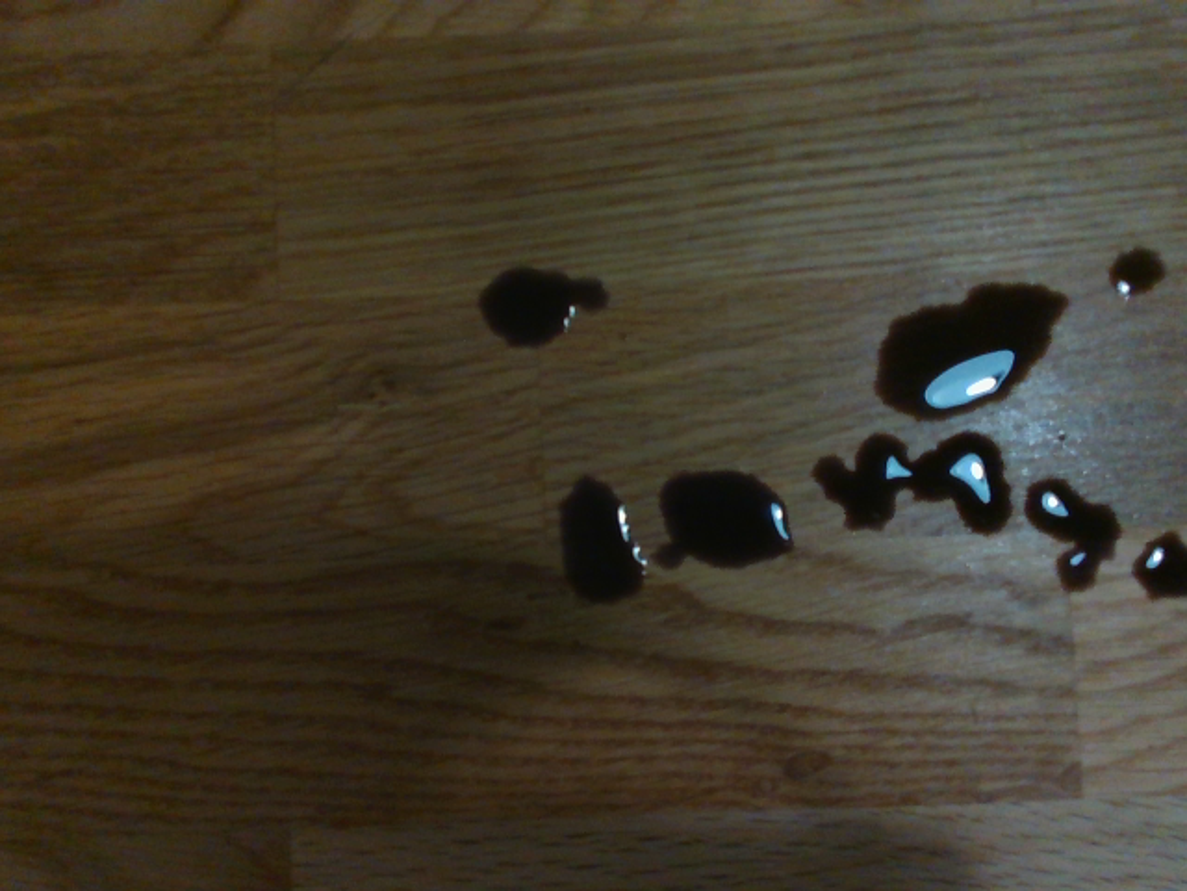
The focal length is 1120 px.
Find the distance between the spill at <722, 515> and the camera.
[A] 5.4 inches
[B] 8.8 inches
B
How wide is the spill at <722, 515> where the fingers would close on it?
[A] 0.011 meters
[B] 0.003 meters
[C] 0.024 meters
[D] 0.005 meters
C
